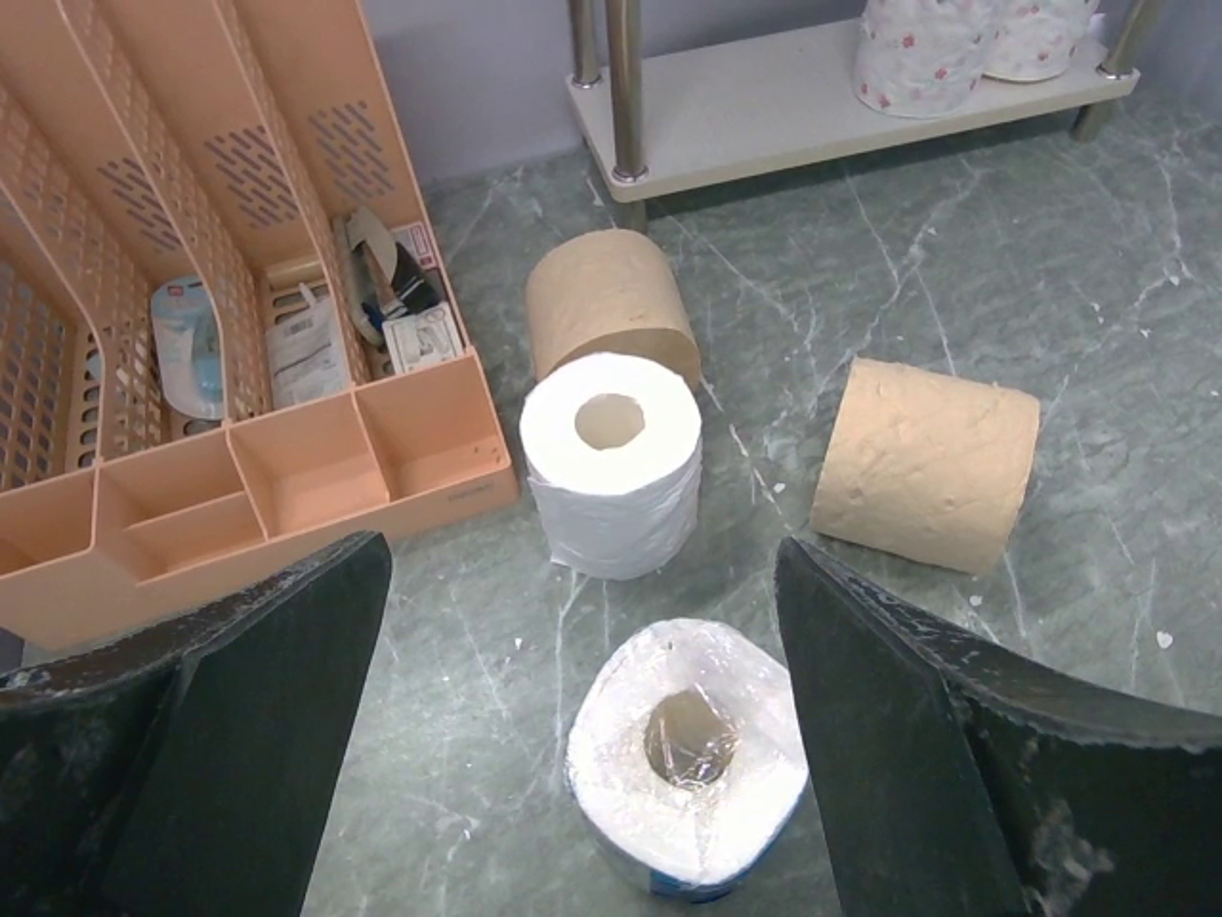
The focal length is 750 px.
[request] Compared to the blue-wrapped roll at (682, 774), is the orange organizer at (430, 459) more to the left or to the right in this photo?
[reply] left
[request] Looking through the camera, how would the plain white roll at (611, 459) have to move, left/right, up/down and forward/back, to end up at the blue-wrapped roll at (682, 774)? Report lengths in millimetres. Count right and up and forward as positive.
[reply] [29, -134, -105]
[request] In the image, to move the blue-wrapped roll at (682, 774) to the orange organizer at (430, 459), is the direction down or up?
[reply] up
